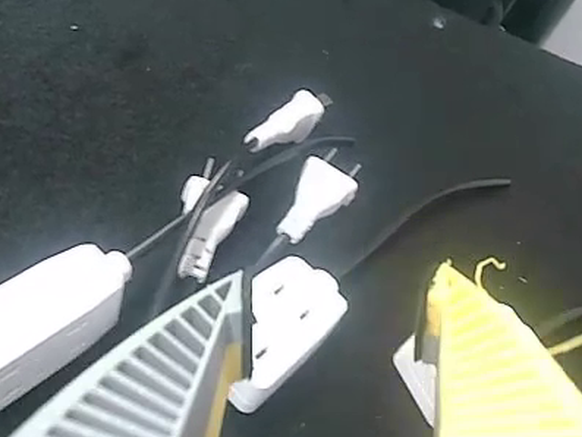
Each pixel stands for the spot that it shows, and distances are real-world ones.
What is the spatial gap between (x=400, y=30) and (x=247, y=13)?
9.4 centimetres

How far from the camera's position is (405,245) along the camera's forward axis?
0.28m

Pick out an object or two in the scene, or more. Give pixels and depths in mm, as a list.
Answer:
- small white outlet socket (285, 317): 216 mm
- larger white outlet block (28, 326): 184 mm
- black counter (35, 41): 287 mm

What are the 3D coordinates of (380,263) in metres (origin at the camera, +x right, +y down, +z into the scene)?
(0.036, 0.018, 0.267)

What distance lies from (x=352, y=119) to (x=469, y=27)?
0.14 metres

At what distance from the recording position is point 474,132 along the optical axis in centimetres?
33.8

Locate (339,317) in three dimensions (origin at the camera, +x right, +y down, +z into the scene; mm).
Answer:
(16, 33, 229)

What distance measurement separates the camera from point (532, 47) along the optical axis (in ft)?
1.35

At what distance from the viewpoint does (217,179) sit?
25.6 cm

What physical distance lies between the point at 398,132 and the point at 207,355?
9.23 inches

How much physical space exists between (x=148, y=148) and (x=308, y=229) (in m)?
0.07

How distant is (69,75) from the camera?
0.28 m

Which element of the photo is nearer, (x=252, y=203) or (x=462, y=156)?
(x=252, y=203)

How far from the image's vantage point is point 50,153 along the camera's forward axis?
25.3 centimetres

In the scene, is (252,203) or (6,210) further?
(252,203)

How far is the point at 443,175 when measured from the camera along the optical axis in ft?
1.02

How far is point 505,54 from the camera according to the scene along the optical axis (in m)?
0.40

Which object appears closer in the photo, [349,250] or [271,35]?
[349,250]
